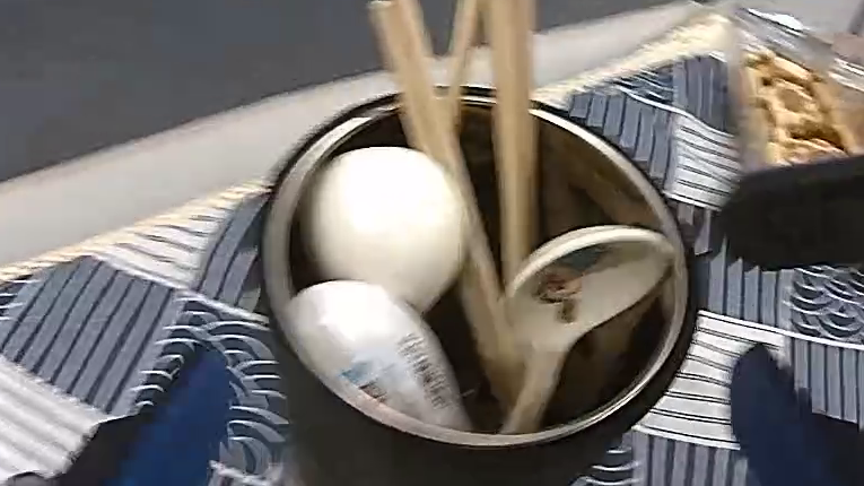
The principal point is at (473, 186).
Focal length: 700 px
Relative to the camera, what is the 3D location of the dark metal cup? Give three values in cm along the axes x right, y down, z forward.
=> 0.1, 4.6, 18.4
